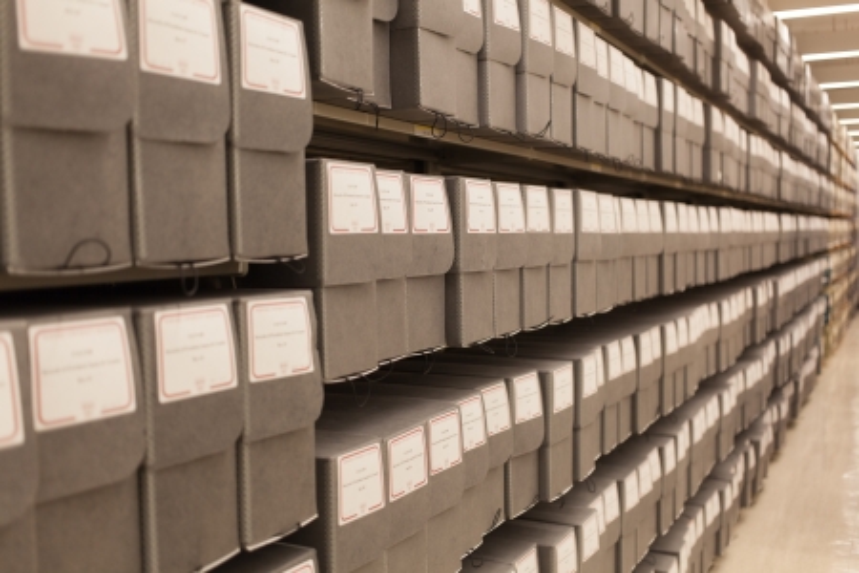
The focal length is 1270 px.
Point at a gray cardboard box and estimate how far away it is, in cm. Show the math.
Location: (277, 413)
Edges: (272, 541), (281, 291)
Size in the image = √((281 - 272)² + (541 - 291)²) = 250 px
Actual size ≈ 26.8 cm
Distance = focal length × actual size / size in the image = 1270 × 26.8 / 250 = 136.1 cm
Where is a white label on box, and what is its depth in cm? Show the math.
Location: (81, 373)
Edges: (39, 430), (119, 318)
Size in the image = √((119 - 39)² + (430 - 318)²) = 138 px
Actual size ≈ 12.7 cm
Distance = focal length × actual size / size in the image = 1270 × 12.7 / 138 = 116.9 cm
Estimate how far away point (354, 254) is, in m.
1.494
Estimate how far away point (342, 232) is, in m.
1.476
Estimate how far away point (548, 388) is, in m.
2.021
